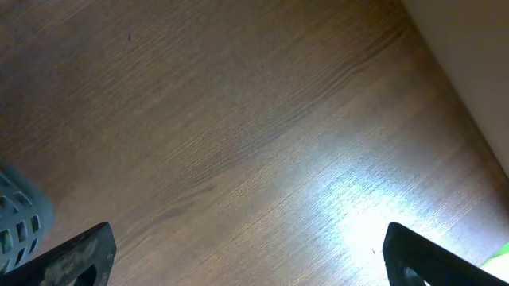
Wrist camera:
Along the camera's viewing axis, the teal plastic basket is 26 cm out.
